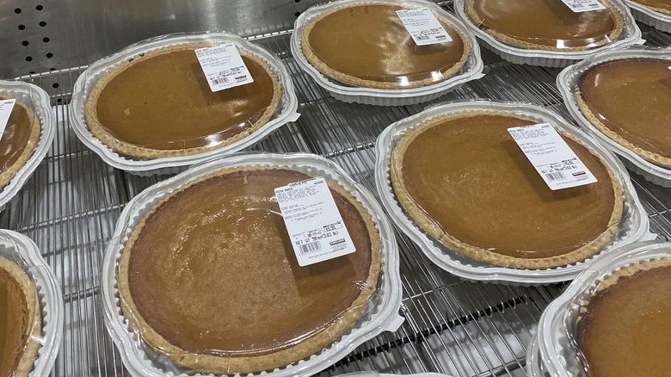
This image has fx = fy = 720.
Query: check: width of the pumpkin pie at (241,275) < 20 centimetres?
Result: No
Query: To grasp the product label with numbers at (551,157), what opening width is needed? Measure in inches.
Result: 2.1 inches
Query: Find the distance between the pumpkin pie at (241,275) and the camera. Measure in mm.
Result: It's about 821 millimetres away.
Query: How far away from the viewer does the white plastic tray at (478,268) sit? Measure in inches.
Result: It's about 32.9 inches away.
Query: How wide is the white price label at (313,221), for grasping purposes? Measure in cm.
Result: Probably around 6.3 centimetres.
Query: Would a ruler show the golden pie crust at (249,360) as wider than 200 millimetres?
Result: Yes
